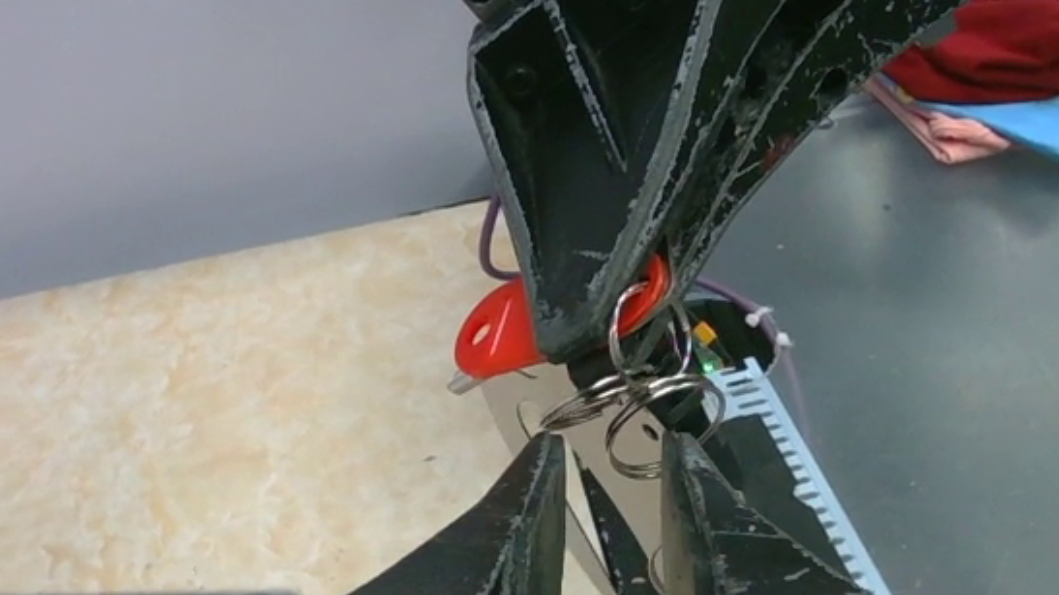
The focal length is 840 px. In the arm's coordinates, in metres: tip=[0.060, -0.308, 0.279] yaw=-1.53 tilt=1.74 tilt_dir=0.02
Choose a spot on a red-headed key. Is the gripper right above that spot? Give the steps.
Red-headed key: pixel (494, 349)
Going straight down, the gripper lands at: (614, 457)
Offset right in the picture ≈ -0.021 m
Offset up in the picture ≈ 0.020 m
Picture right, in the arm's axes = (cos(yaw), sin(yaw)) = (cos(-1.53), sin(-1.53)) = (0.041, -0.999)
Picture up, in the arm's axes = (-sin(yaw), cos(yaw)) = (0.999, 0.041)
Move = offset right × picture right + offset up × picture up = -0.021 × (0.041, -0.999) + 0.020 × (0.999, 0.041) = (0.019, 0.022) m
Target = tip + move = (0.060, -0.308) + (0.019, 0.022) = (0.079, -0.286) m
Length of the move = √(0.019² + 0.022²) = 0.029 m
Lined up (within 0.02 m)? 0.029 ≥ 0.02, so no
